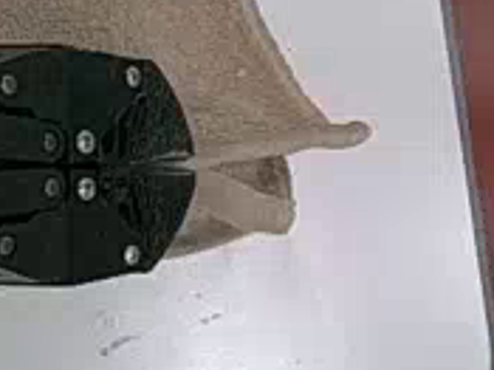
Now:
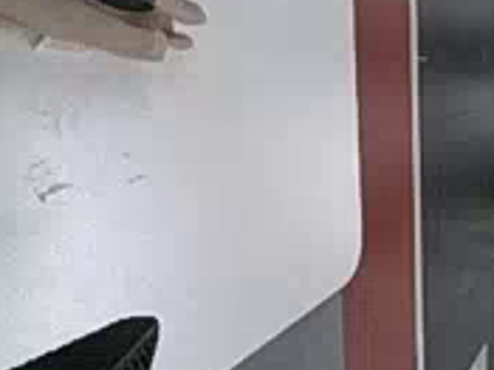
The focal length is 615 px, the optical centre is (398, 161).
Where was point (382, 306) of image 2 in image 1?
out of view
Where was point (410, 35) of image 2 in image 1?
out of view
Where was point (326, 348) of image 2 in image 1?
out of view
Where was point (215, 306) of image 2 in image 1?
out of view
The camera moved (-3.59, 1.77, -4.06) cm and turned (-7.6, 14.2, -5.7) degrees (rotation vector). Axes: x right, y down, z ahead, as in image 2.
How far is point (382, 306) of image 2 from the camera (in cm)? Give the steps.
In image 1: out of view, so can't triangulate
Depth ~ 279.6 cm
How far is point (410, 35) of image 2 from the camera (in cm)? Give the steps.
In image 1: out of view, so can't triangulate
Depth ~ 306.7 cm
